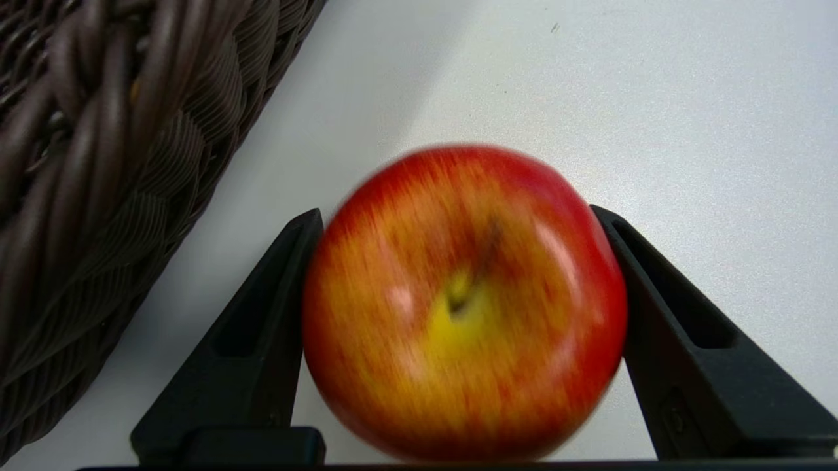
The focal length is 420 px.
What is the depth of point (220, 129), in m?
0.130
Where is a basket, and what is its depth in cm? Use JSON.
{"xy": [141, 77], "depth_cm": 5.8}
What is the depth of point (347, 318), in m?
0.078
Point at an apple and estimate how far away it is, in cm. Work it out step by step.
Pixel: (463, 296)
Opposite edges: (303, 303), (626, 303)
Apparent size = 626 - 303 = 323 px
Physical size ~ 6.4 cm
Distance = focal length * physical size / apparent size = 420 * 6.4 / 323 = 8.3 cm
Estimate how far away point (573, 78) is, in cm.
16.3
